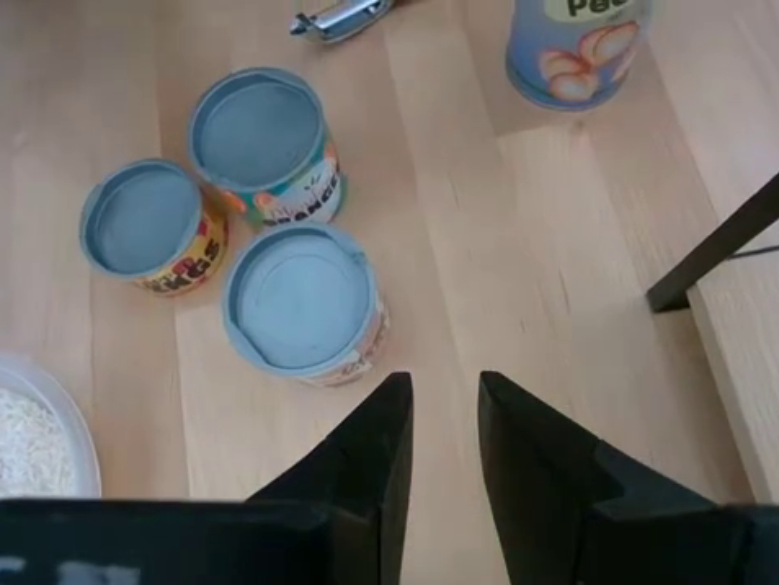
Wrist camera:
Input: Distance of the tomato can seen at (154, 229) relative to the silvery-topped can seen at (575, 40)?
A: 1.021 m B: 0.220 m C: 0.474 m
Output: B
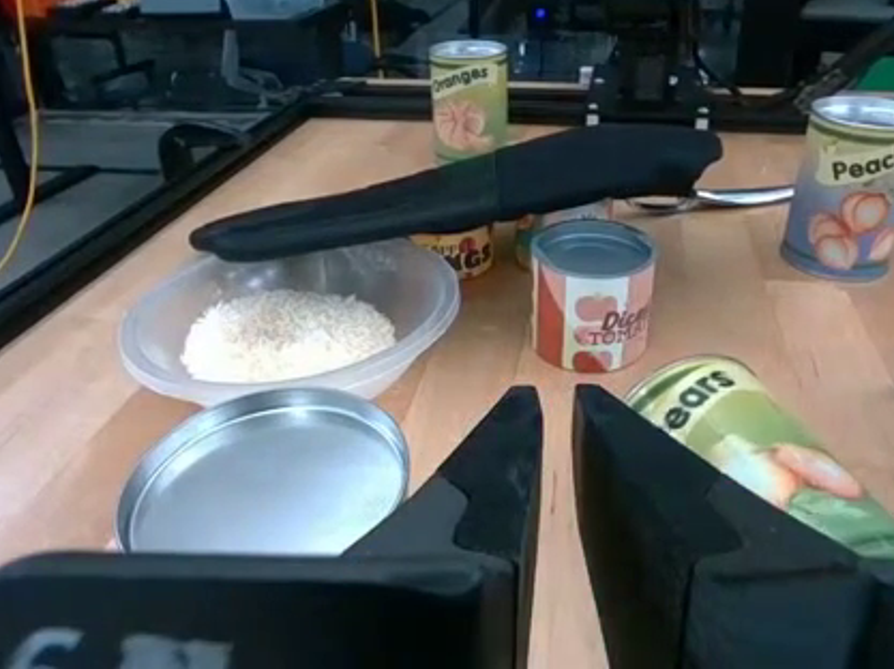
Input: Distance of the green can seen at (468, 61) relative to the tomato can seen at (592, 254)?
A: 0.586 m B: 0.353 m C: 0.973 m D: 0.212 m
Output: D
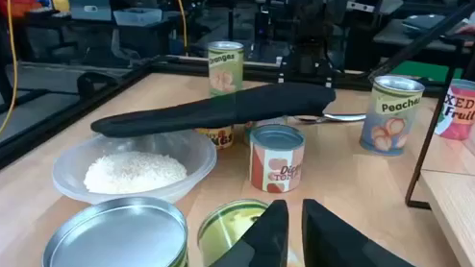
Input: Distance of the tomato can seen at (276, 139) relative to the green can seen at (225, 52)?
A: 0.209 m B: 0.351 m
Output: A
